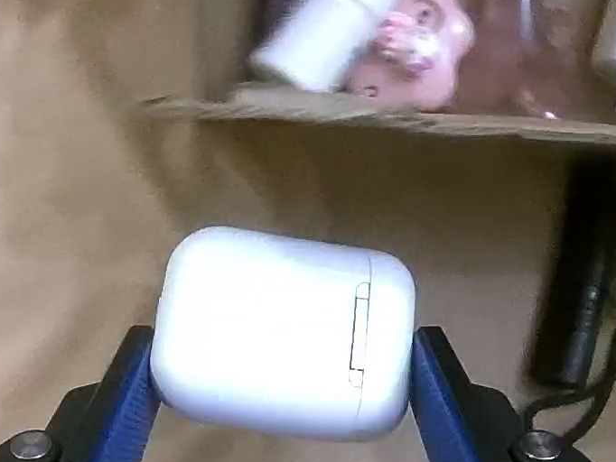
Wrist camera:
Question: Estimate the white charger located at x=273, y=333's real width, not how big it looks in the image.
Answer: 0.051 meters

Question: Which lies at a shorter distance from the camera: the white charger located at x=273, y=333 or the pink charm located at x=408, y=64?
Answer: The white charger

